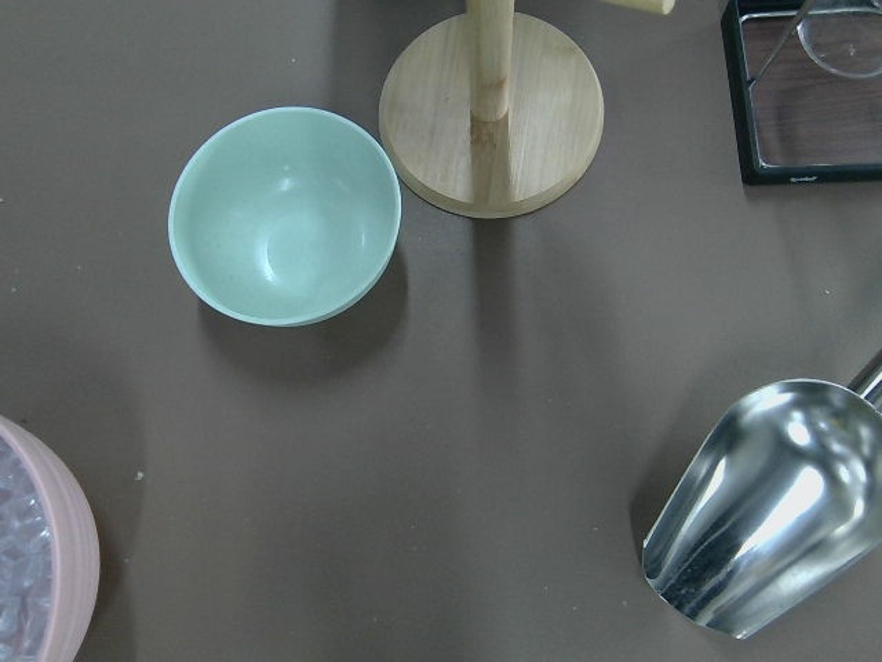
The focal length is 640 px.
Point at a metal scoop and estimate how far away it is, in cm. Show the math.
Position in the image: (765, 531)
Edge pixels: (725, 413), (842, 570)
Size in pixels = √((842 - 725)² + (570 - 413)²) = 196 px
True size ≈ 10.0 cm
Distance = focal length × true size / size in pixels = 640 × 10.0 / 196 = 32.7 cm
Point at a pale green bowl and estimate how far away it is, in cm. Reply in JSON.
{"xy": [284, 215], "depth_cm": 41.5}
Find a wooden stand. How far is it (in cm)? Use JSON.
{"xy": [492, 111], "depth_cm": 41.0}
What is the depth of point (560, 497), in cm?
37.4
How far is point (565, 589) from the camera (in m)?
0.36
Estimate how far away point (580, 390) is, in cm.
38.8
